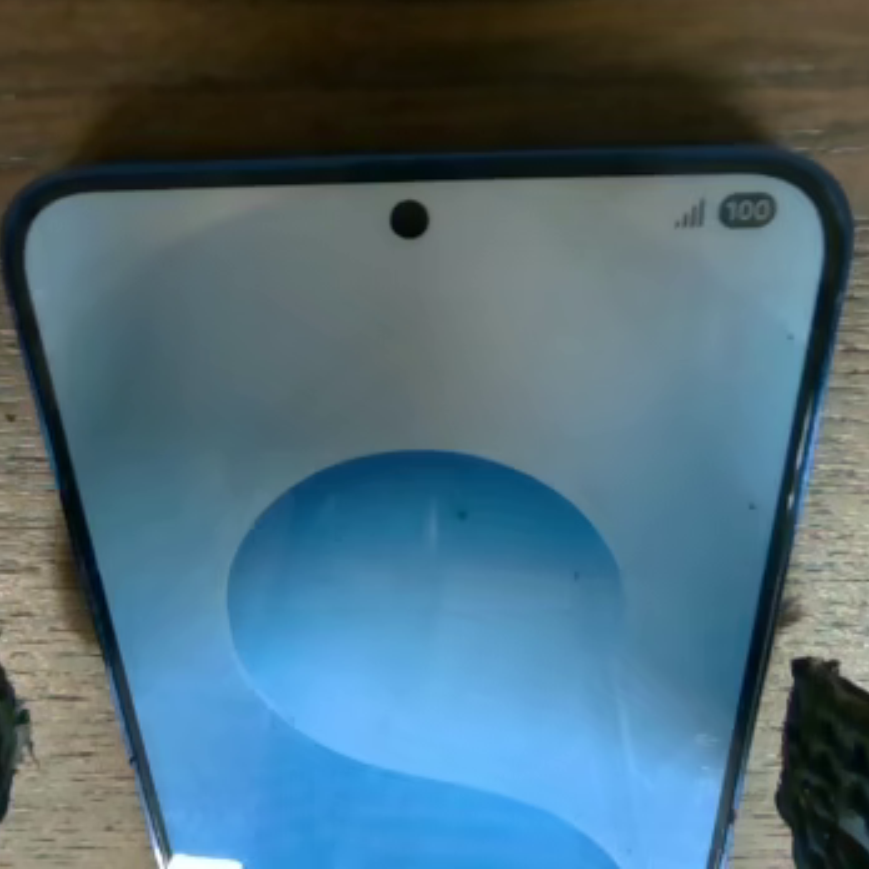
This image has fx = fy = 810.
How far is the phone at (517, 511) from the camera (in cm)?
8.6
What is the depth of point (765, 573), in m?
0.086
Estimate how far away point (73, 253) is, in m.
0.075
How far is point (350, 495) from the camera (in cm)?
8.4
